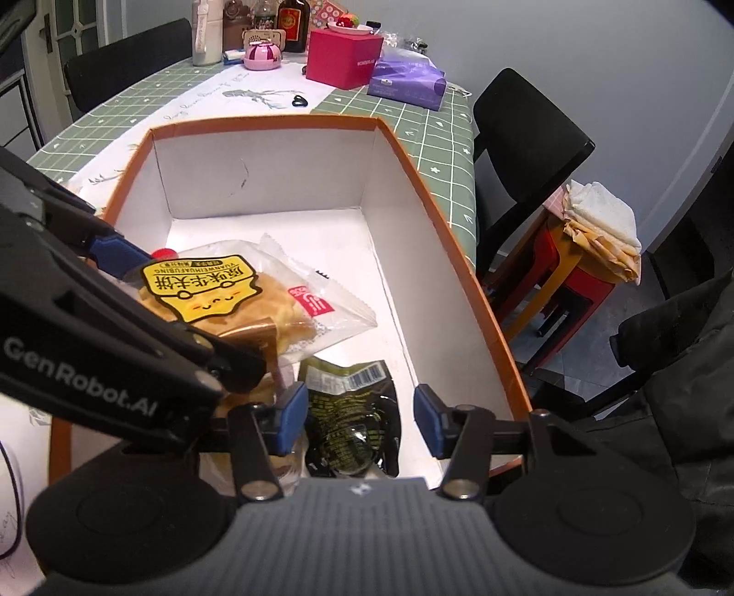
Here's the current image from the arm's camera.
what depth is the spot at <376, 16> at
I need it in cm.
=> 68.0 cm
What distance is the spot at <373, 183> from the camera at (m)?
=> 0.317 m
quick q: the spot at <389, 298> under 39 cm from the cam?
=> Yes
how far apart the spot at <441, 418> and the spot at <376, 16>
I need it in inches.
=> 39.8 in
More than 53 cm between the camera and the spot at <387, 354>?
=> No
